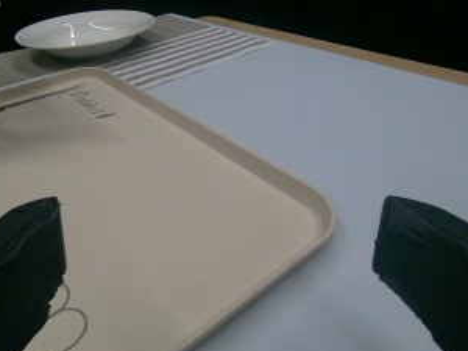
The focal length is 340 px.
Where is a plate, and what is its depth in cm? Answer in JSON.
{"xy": [80, 35], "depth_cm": 56.6}
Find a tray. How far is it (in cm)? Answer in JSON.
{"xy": [192, 222], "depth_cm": 22.5}
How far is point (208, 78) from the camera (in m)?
0.424
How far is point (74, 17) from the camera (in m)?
0.583
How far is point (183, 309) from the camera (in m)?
0.176
